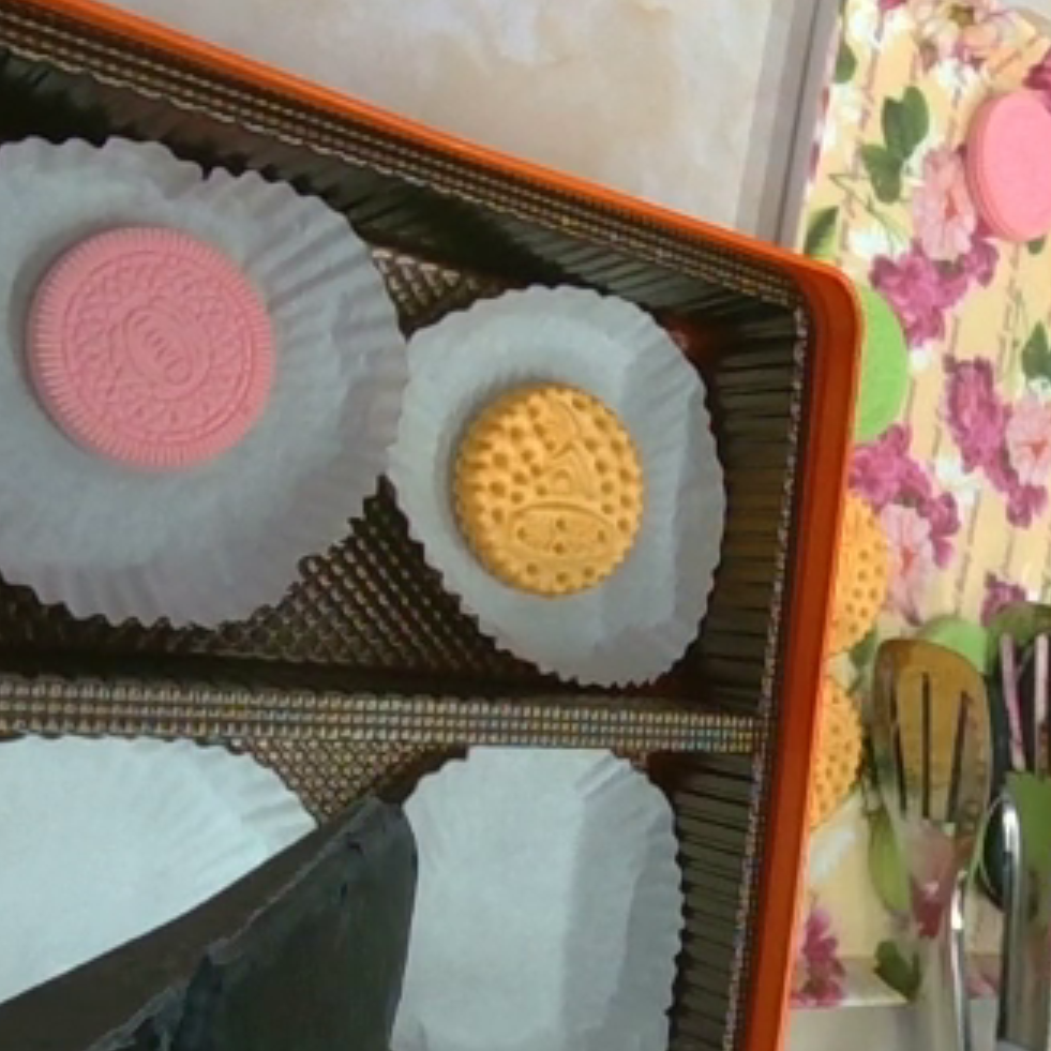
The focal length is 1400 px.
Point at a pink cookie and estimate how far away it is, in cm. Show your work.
Position in the image: (152, 345)
Opposite edges: (27, 347), (271, 347)
Size in the image = 271 − 27 = 244 px
True size ≈ 4.3 cm
Distance from the camera = focal length × true size ÷ size in the image = 1400 × 4.3 ÷ 244 = 24.7 cm
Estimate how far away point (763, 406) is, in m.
0.334
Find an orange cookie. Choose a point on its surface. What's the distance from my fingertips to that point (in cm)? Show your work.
Where the fingertips would meet: pixel (729, 834), depth ≈ 14.9 cm
Orange cookie: pixel (547, 486), depth ≈ 31.5 cm
Ahead = object depth − fingertip depth = 31.5 − 14.9 = 16.6 cm
Right of the fingertips ≈ -4.1 cm
Down from the fingertips ≈ -5.7 cm
Distance = √(ahead² + right² + down²) = √(16.6² + (-4.1)² + (-5.7)²) = 18.0 cm
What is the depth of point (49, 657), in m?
0.243
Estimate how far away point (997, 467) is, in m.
0.444
